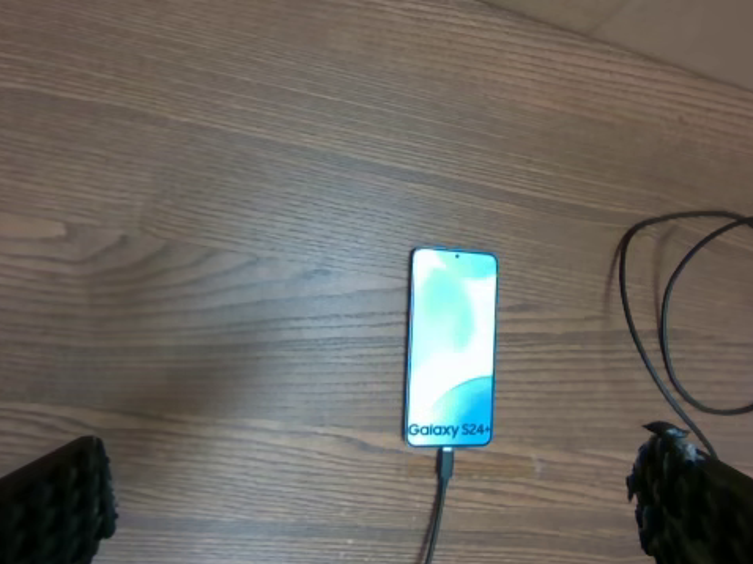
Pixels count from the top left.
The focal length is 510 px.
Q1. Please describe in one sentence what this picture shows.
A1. A phone with a lit screen reading "Galaxy S24+" lies on a brown wood-grain surface with a cable at its lower end, while another section of dark cable curves at the right and two black textured gripper fingers appear at the lower edges.

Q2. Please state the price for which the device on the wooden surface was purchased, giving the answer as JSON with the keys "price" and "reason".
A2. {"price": null, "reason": "The purchase price cannot be determined from the photo."}

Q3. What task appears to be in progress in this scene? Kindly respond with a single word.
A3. Charging

